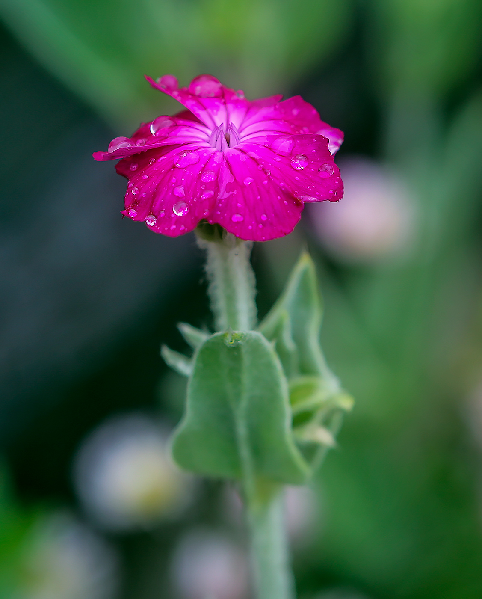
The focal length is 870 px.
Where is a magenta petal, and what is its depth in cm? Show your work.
Position in the image: (171, 187)
Edge pixels: (122, 212), (218, 170)
Size in pixels = √((218 - 122)² + (212 - 170)²) = 105 px
Actual size ≈ 1.2 cm
Distance = focal length × actual size / size in pixels = 870 × 1.2 / 105 = 9.9 cm
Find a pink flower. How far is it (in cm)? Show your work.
Position in the image: (226, 163)
Edge pixels: (97, 159), (332, 159)
Size in pixels = 332 - 97 = 235 px
Actual size ≈ 2.8 cm
Distance = focal length × actual size / size in pixels = 870 × 2.8 / 235 = 10.4 cm
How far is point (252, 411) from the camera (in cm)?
11.3
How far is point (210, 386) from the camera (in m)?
0.110
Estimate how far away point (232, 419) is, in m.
0.115
